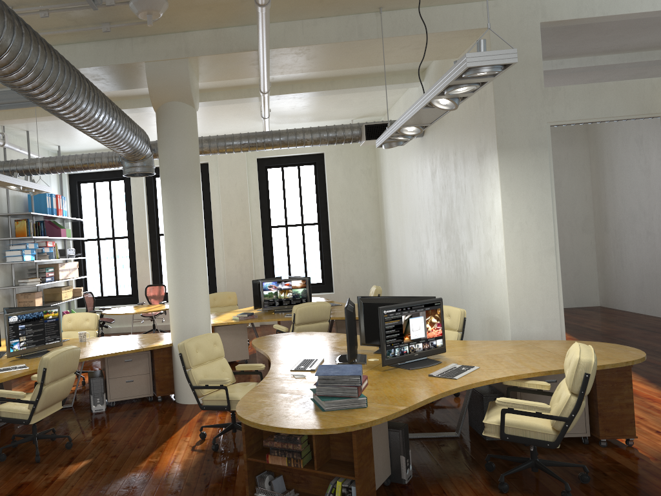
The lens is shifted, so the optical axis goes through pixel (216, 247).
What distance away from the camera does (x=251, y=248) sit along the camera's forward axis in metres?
13.3

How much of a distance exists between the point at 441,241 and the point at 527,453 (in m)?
4.41

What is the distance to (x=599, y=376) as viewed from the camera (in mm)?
4764

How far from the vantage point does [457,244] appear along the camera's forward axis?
26.2 feet

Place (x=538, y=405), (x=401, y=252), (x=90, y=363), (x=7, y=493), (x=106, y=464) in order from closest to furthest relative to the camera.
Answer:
(x=538, y=405)
(x=7, y=493)
(x=106, y=464)
(x=90, y=363)
(x=401, y=252)

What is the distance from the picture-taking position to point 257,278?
13.5m

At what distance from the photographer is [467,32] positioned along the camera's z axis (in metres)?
6.51

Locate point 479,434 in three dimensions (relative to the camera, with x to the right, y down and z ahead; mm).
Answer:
(2437, 1727, 5289)

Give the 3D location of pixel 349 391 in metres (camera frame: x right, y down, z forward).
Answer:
(0.91, 0.97, 3.89)

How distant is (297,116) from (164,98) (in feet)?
17.2

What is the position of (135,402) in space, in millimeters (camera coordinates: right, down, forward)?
(-1024, 1963, 7301)

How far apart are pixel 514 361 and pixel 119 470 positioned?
11.6ft

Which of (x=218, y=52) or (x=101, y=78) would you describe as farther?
(x=101, y=78)

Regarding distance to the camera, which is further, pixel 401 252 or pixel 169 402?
pixel 401 252

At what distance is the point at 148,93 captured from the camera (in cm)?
919

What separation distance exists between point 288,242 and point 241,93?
5.23 meters

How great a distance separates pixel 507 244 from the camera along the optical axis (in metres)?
6.39

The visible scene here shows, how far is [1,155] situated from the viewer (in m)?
11.0

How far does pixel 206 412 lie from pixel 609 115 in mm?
5568

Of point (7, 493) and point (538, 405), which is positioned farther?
point (7, 493)

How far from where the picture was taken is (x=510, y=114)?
638 cm

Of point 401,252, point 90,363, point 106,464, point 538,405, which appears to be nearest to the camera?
point 538,405

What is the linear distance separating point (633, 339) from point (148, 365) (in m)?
7.66
